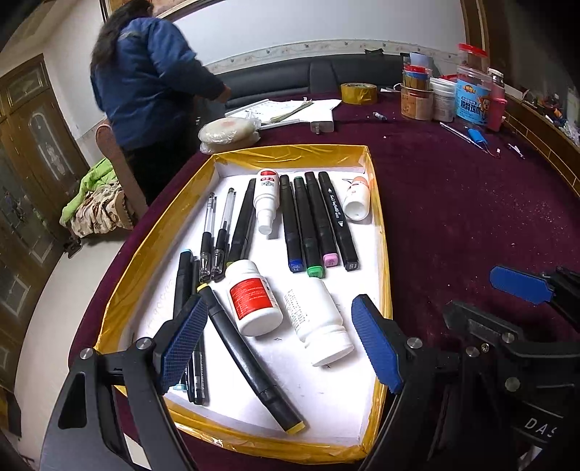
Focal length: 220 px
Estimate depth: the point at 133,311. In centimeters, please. 18.6 centimeters.
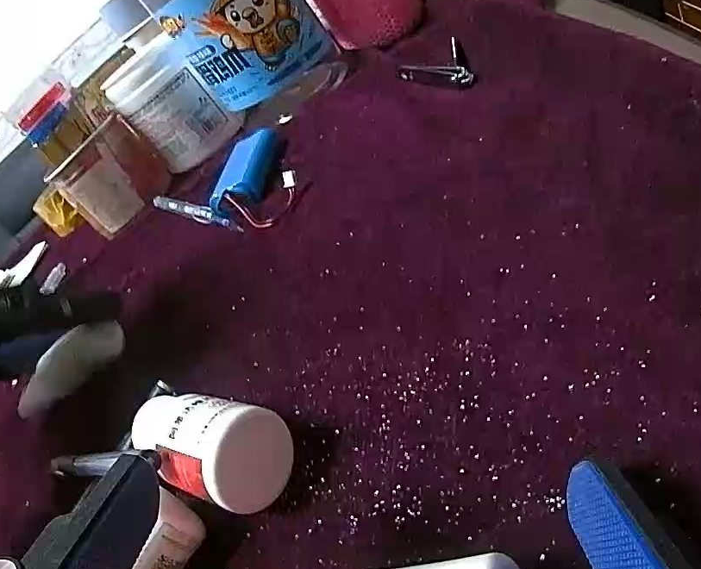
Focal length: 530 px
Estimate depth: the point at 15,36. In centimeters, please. 136.2 centimeters.
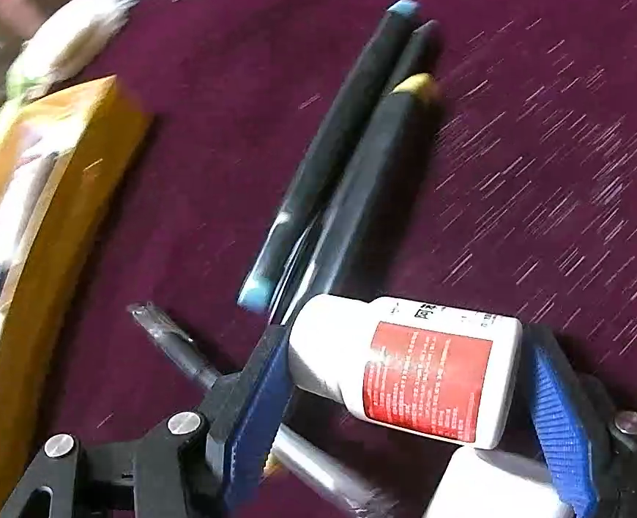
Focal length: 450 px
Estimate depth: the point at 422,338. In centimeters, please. 9.7 centimeters.
